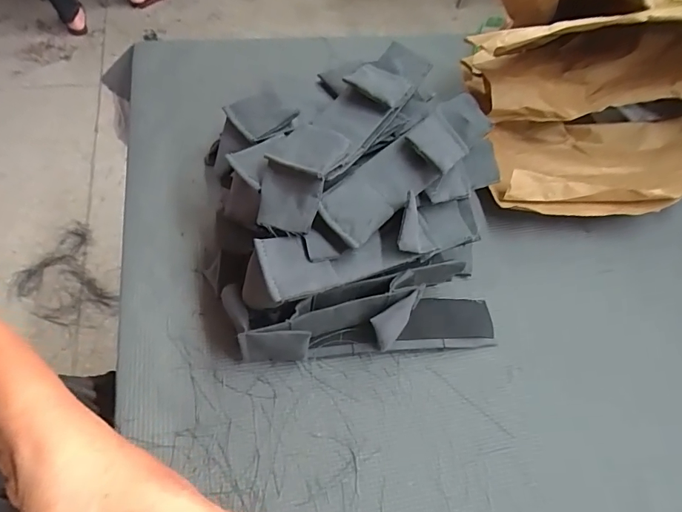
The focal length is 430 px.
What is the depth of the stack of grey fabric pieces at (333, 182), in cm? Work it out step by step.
Opposite edges: (392, 40), (390, 351)
Actual size ≈ 26.4 cm
Size in pixels = √((392 − 390)² + (351 − 40)²) = 311 px
Depth = focal length × actual size ÷ size in pixels = 430 × 26.4 ÷ 311 = 36.5 cm
